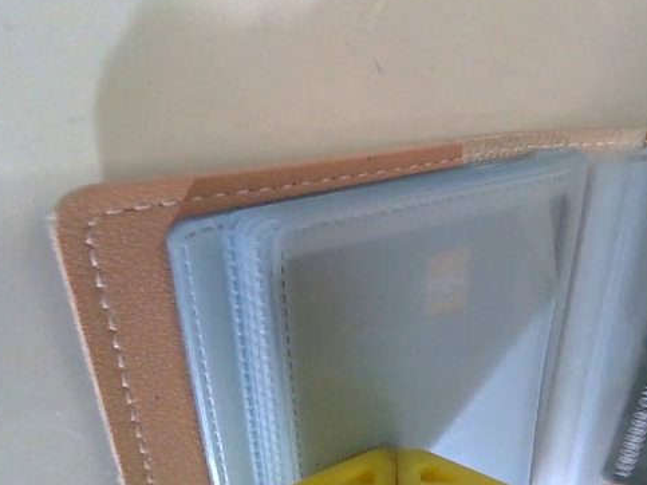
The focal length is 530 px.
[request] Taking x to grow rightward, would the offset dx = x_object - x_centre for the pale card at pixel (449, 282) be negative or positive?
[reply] positive
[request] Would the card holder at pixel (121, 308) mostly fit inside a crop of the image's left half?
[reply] yes
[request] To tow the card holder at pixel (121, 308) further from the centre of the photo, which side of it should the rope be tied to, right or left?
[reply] left
